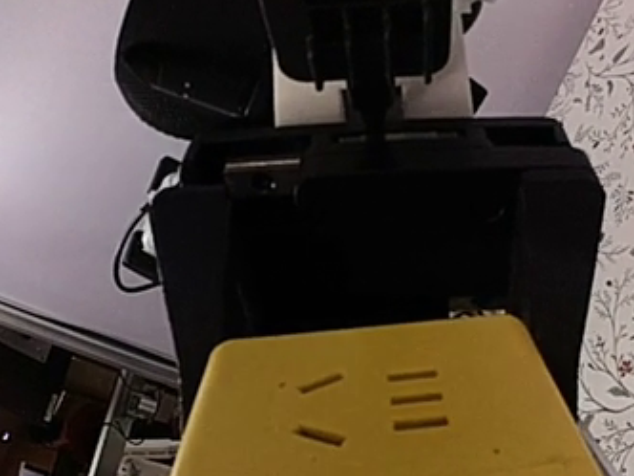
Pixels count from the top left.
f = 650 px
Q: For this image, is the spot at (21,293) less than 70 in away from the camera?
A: Yes
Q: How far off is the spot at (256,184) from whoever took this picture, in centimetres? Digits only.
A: 16.1
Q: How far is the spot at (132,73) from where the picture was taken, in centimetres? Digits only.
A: 22.0
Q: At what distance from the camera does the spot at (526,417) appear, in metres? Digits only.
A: 0.083
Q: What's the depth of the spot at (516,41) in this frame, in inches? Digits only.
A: 33.1
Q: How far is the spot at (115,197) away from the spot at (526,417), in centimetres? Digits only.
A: 83.7
